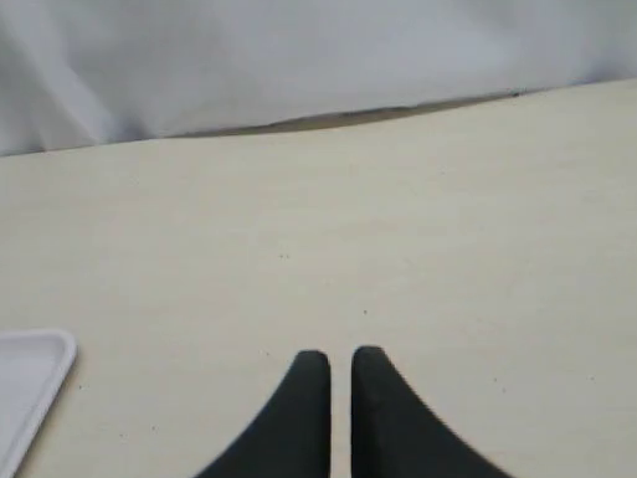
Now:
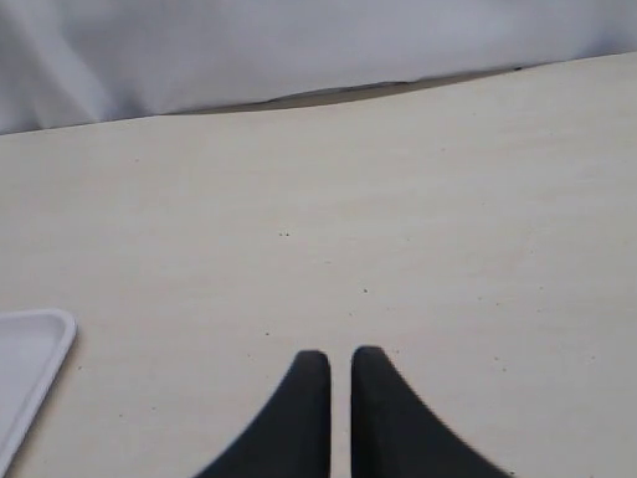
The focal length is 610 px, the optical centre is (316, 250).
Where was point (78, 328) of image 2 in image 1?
[79, 348]
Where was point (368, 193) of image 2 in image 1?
[367, 215]
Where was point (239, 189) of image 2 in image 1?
[239, 211]
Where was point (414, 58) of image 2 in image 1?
[412, 84]
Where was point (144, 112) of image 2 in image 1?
[147, 135]
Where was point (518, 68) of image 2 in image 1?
[516, 95]
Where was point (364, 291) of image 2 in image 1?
[364, 311]
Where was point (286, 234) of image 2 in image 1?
[286, 255]
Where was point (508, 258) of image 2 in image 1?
[507, 280]
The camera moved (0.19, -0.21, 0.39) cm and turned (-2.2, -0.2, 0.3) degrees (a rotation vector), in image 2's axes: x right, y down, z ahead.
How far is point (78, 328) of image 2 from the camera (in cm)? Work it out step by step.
In image 1: (79, 348)
Lens distortion: small
Corrected for the turn = (79, 348) rotated by (2.2, 0.2, -0.3) degrees = (83, 325)
Parallax in x = 83 - 78 = 5 px, too small to triangulate
Depth ≈ 43.0 cm
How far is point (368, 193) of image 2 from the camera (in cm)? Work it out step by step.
In image 1: (367, 215)
Lens distortion: small
Corrected for the turn = (367, 215) rotated by (2.2, 0.2, -0.3) degrees = (369, 191)
Parallax in y = 191 - 193 = -2 px, too small to triangulate
Depth ≈ 53.2 cm
